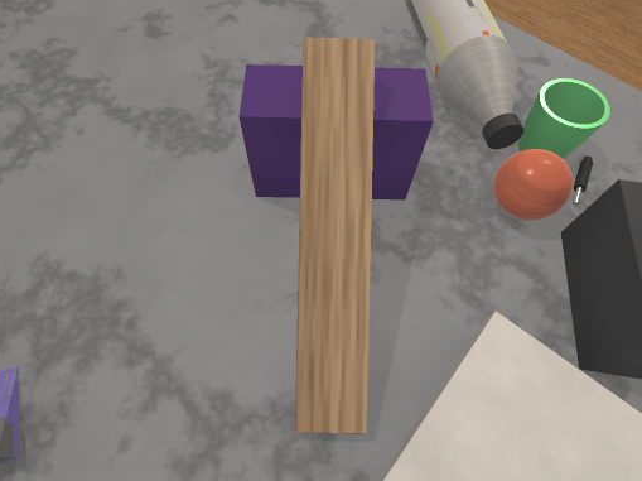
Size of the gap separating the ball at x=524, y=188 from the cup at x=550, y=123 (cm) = 1.8
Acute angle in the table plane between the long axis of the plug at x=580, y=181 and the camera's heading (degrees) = 26
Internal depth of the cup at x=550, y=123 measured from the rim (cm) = 5.1
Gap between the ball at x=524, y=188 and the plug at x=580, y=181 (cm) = 2.4
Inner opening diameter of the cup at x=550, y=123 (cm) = 4.8
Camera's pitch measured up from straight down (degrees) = 28
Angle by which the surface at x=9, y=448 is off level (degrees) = 90
